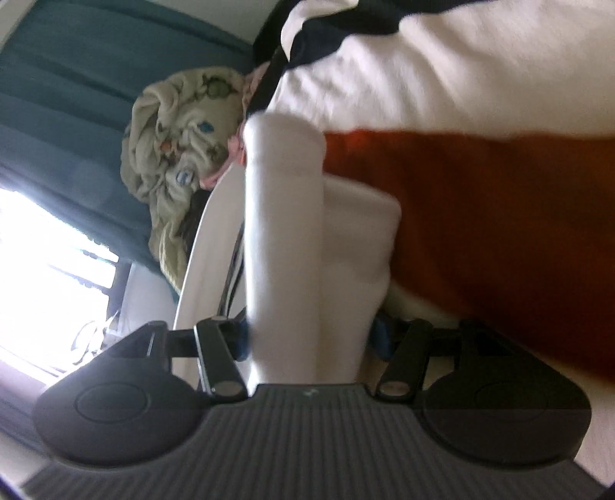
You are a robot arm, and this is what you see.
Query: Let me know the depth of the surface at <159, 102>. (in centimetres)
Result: About 87 cm.
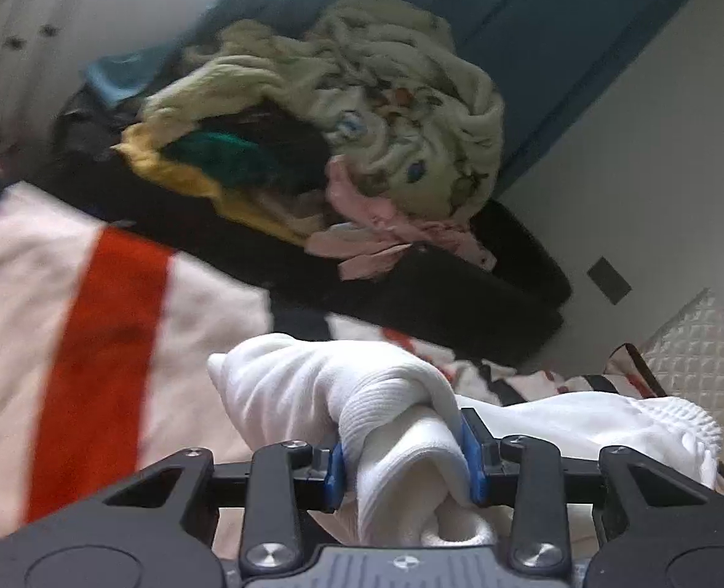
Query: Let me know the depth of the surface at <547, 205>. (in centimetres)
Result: About 154 cm.
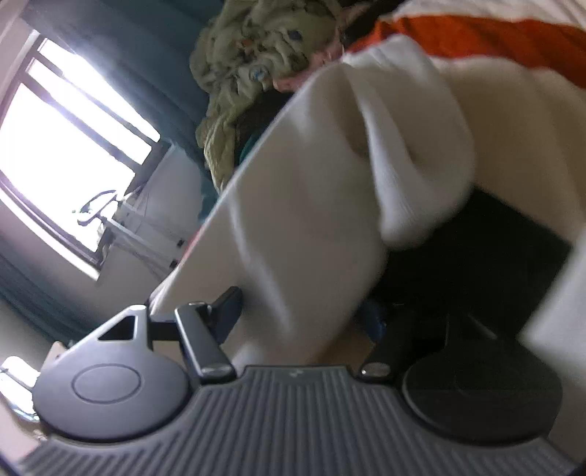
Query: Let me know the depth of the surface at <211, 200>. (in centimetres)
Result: About 125 cm.
